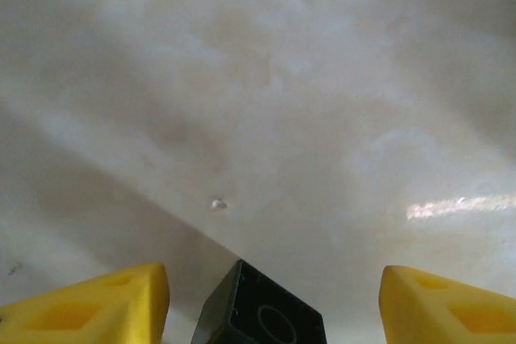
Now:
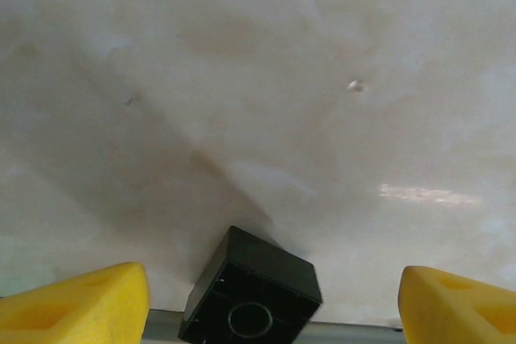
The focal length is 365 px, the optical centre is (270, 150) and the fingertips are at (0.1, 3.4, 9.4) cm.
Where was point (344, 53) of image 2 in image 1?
[197, 178]
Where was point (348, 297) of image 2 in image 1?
out of view
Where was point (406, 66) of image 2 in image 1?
[262, 172]
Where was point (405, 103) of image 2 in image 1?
[276, 208]
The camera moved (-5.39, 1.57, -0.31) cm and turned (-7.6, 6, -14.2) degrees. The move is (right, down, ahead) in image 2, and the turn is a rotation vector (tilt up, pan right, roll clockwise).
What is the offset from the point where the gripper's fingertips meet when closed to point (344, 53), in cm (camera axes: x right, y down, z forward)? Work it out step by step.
Match in image 1: (197, 178)
Lens distortion: small
With the camera's turn undone = (197, 178) rotated by (7.6, -6, 14.2) degrees = (158, 106)
Disparity in x = 158 - 344 = -186 px
Pixels from centre = 158 - 270 = -112 px
Depth = (focal length · move right - pixels from centre · move ahead) / disparity = (365 · (-5.39) - (-112) · (-0.31)) / (-186) = (-1967.35 - 34.72) / (-186) = -2002.07 / (-186) = 10.8 cm
Right of the camera = (x - centre x) · depth / focal length = (344 - 270) · 10.8 / 365 = 2.2 cm
Down from the camera = (y - centre y) · depth / focal length = (53 - 150) · 10.8 / 365 = -2.9 cm
Offset = (right, down, depth) - fingertips = (2.2, -2.9, 10.8) - (0.1, 3.4, 9.4) = (2.1, -6.3, 1.4) cm
Would closing now pinch that exact spot? no
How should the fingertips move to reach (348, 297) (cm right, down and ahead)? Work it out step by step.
Match in image 1: out of view, so can't triangulate
Depth by eye ≈ 13.2 cm
Right of the camera = (x - centre x) · depth / focal length = (348 - 270) · 13.2 / 365 = 2.8 cm
Down from the camera = (y - centre y) · depth / focal length = (297 - 150) · 13.2 / 365 = 5.3 cm
Offset = (right, down, depth) - fingertips = (2.8, 5.3, 13.2) - (0.1, 3.4, 9.4) = (2.7, 1.9, 3.8) cm
Would closing now pinch that exact spot? no
